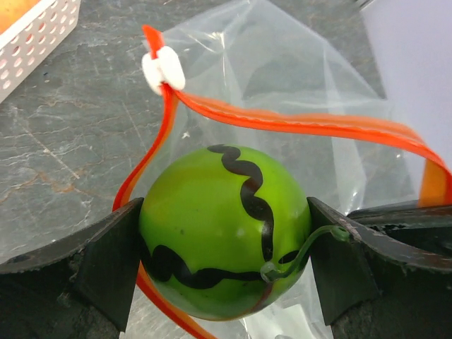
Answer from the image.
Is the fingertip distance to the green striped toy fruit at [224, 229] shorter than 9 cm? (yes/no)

yes

